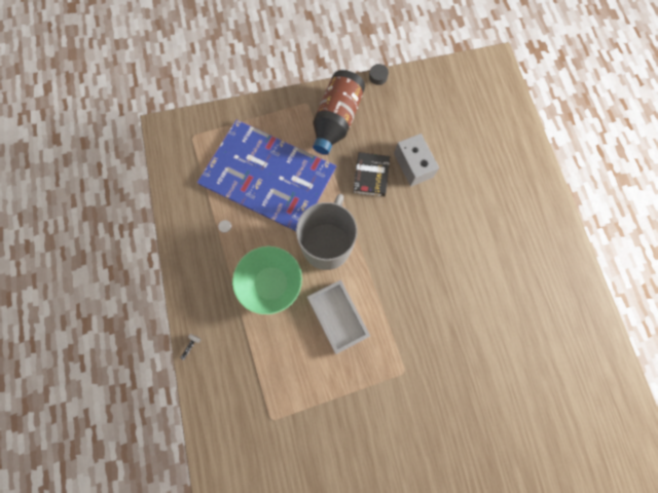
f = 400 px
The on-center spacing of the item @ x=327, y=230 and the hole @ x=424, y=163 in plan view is 20.7 centimetres.
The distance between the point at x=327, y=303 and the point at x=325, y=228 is 12.4 centimetres.
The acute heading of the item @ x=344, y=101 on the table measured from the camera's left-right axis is 70 degrees.
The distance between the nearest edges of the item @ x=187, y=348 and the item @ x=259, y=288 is 8.8 centimetres.
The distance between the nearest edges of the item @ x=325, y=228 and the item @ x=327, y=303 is 2.1 centimetres.
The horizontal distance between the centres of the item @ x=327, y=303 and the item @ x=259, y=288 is 12.0 centimetres.
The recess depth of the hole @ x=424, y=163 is 2.2 centimetres.
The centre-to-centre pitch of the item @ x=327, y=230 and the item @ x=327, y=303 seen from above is 11.5 centimetres.
